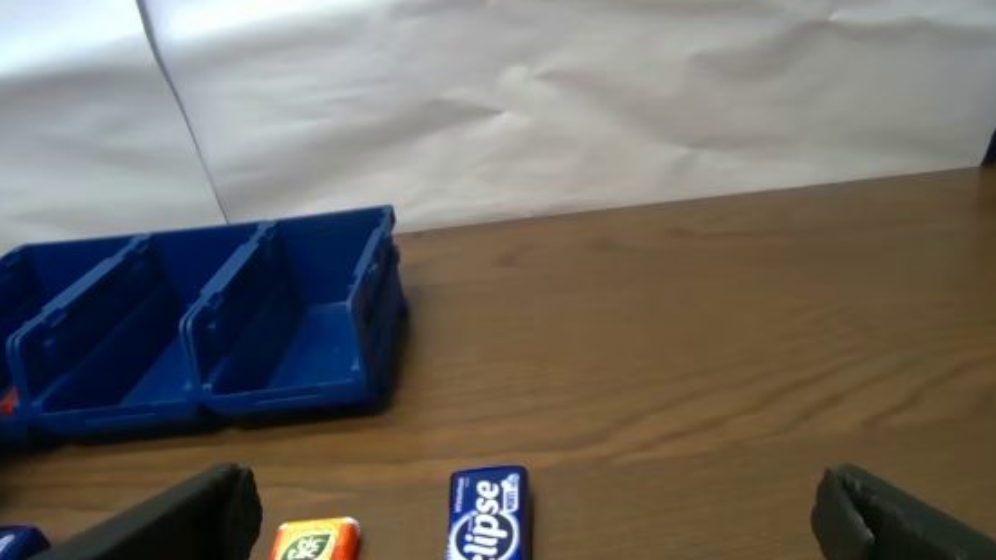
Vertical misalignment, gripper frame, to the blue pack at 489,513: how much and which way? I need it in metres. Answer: In the gripper's frame, the blue pack at 489,513 sits relative to its pointing line, up or down, at 0.149 m down.
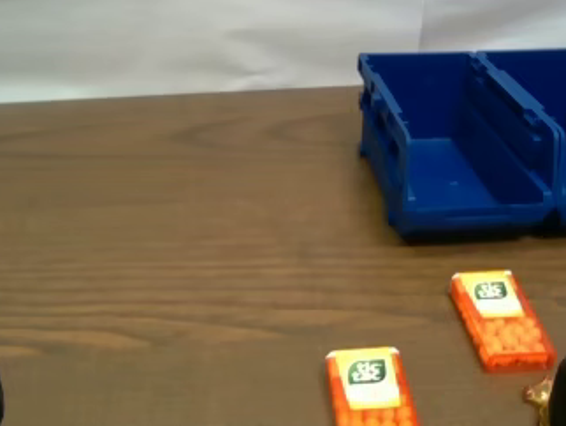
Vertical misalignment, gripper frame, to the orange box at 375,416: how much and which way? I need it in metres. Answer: In the gripper's frame, the orange box at 375,416 sits relative to its pointing line, up or down, at 0.148 m down.
